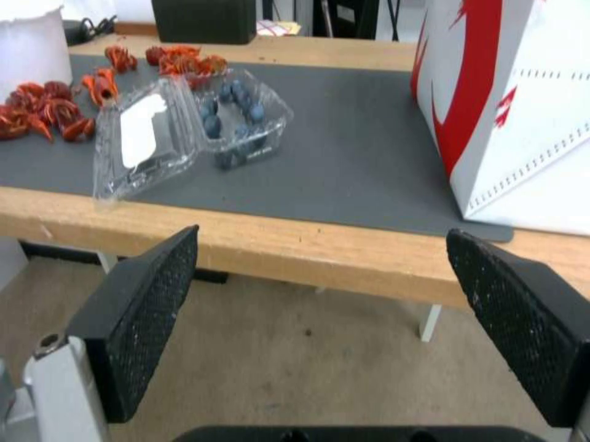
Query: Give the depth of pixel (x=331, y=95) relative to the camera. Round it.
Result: 0.48 meters or so.
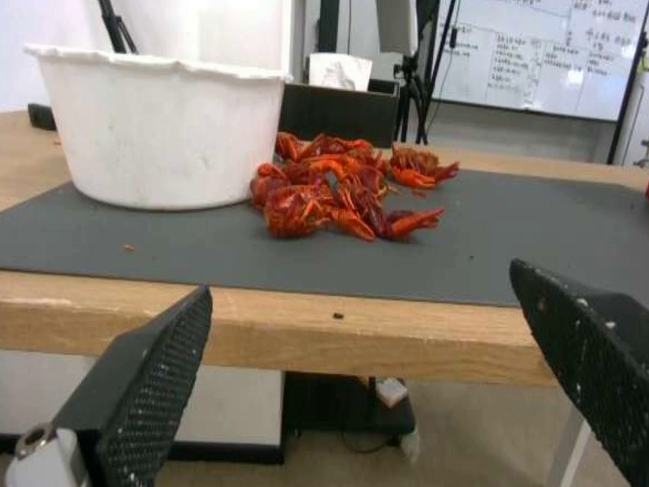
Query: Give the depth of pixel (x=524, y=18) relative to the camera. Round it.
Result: 2.46 meters or so.
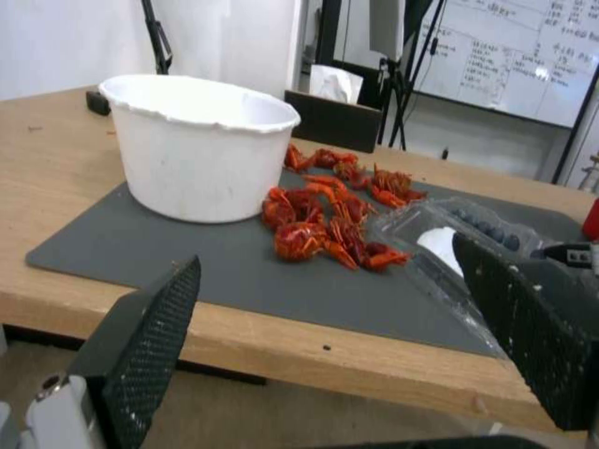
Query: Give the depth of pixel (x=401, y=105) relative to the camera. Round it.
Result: 2.02 meters or so.
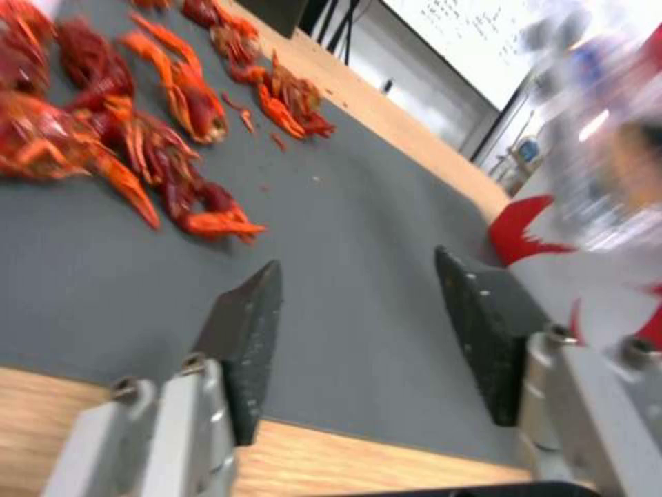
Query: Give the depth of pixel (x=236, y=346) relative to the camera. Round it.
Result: 0.09 meters or so.
